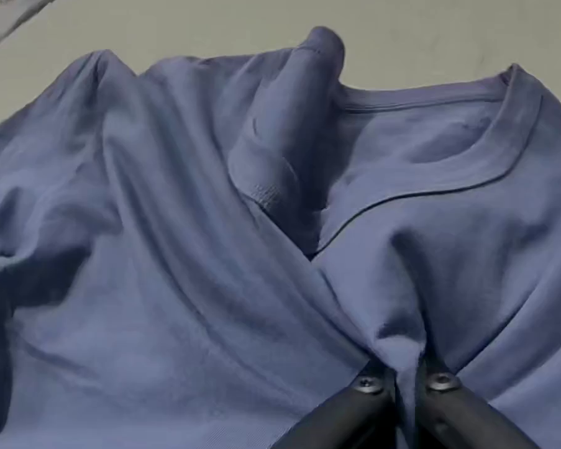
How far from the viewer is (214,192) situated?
0.17m

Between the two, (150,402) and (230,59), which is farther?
(230,59)

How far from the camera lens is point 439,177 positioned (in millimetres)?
144

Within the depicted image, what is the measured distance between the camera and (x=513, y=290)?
0.12m

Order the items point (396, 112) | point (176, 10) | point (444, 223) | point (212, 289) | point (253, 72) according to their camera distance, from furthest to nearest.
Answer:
1. point (176, 10)
2. point (253, 72)
3. point (396, 112)
4. point (212, 289)
5. point (444, 223)

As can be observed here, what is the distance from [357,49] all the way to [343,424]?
0.637 ft

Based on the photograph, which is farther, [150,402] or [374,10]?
[374,10]

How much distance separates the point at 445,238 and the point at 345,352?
5.9cm

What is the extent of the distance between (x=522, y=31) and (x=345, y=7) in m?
0.14

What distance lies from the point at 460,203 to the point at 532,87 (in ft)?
0.29

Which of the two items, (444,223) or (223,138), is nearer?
(444,223)

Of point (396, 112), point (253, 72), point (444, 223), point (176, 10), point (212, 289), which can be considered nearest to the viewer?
point (444, 223)

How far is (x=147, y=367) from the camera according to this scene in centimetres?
14.4

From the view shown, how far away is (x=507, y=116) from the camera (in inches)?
5.57

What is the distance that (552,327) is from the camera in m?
0.11

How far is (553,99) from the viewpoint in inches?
5.58

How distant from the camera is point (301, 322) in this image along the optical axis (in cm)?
13.3

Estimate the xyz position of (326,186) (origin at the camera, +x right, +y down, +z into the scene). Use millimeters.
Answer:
(23, -19, 175)

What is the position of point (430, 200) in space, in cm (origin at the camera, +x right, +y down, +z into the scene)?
(6.1, -1.0, 13.5)

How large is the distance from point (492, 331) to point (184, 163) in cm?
16.7

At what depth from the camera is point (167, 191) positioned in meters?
0.18

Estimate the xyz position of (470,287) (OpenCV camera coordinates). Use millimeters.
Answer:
(72, 26, 121)

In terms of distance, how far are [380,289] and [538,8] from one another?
0.946 ft
